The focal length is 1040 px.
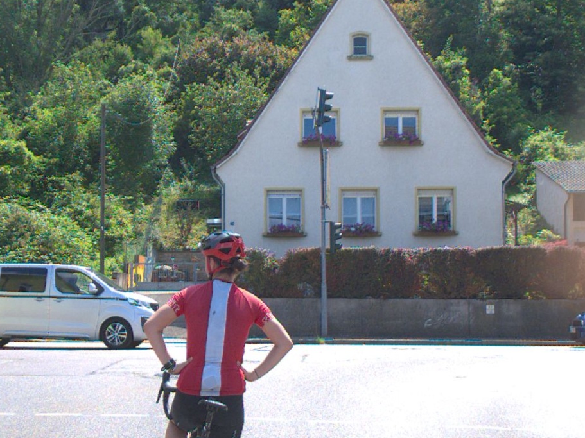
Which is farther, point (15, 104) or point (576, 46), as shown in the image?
point (576, 46)

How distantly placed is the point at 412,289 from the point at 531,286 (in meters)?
3.36

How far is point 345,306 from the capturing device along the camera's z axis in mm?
30407

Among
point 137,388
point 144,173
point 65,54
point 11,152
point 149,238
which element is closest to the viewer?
point 137,388

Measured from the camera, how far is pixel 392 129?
135 ft

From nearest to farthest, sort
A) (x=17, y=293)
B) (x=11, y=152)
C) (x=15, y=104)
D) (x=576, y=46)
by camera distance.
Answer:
(x=17, y=293) → (x=11, y=152) → (x=15, y=104) → (x=576, y=46)

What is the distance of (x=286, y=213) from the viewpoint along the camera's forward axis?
36166mm

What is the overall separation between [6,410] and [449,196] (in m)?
26.5

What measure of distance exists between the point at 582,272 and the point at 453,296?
12.1ft

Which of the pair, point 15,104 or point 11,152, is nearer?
point 11,152

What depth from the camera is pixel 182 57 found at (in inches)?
2735

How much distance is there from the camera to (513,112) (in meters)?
68.4

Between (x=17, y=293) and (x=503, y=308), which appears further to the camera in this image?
(x=503, y=308)

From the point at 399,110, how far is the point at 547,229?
14.9 metres

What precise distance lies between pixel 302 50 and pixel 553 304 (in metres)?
12.0

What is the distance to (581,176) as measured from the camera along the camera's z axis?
54020mm

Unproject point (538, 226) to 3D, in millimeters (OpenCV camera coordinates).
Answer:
(12688, 412, 55152)

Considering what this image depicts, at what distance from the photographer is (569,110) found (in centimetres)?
7555

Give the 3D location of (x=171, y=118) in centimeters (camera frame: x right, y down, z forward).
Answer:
(-752, -592, 6434)

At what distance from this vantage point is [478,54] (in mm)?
74178

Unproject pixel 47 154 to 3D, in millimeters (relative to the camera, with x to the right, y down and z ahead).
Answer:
(-12531, -3163, 52322)

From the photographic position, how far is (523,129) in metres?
65.1

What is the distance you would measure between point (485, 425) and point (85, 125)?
48.9m
